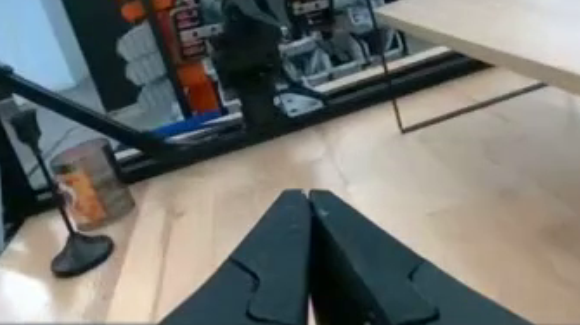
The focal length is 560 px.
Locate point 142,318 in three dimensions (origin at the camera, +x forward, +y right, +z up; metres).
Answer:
(0.461, -0.121, -0.128)

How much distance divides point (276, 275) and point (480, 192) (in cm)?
44.8

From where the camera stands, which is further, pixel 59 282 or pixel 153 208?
pixel 153 208

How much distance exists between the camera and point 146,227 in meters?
0.624

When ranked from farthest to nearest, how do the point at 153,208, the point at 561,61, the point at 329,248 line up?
the point at 153,208, the point at 561,61, the point at 329,248

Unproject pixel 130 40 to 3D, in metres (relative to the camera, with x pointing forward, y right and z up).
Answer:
(2.891, -0.850, 0.649)

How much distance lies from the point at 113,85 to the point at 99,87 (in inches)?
4.42

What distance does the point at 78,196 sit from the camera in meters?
0.649

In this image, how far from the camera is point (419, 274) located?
0.241ft

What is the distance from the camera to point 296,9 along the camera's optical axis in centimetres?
60.9

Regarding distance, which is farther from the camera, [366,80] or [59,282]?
[366,80]

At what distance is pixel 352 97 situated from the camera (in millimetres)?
773

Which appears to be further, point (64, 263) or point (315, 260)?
point (64, 263)

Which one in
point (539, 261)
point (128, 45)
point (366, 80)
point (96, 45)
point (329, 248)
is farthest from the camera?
point (96, 45)

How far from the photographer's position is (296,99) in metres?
0.810

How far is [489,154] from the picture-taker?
1.794 feet

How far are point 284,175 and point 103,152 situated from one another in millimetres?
220

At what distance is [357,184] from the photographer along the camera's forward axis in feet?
1.870

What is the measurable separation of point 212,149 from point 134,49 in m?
2.332

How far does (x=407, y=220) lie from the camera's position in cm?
48.2

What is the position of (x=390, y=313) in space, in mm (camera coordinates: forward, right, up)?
(63, 11, -16)

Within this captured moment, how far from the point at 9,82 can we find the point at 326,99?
0.431 metres

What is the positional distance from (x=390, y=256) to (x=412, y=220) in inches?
16.26
